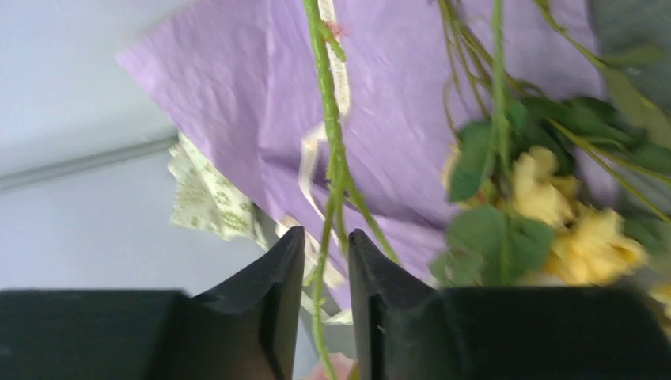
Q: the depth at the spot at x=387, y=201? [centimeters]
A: 39.5 centimeters or so.
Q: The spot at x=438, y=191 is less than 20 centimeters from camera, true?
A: No
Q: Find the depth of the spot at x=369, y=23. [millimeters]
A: I'd estimate 323 millimeters.
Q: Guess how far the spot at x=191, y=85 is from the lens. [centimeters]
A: Looks like 46.8 centimeters.
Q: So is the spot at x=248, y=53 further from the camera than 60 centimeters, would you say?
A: No
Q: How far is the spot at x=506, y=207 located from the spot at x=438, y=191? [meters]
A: Estimated: 0.106 meters.
